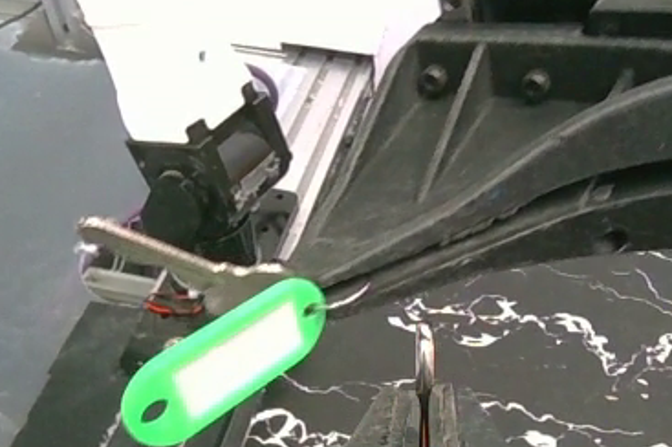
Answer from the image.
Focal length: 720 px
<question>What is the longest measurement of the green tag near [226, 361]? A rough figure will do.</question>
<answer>5 cm</answer>
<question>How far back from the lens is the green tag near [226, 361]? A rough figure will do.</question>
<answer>14 cm</answer>
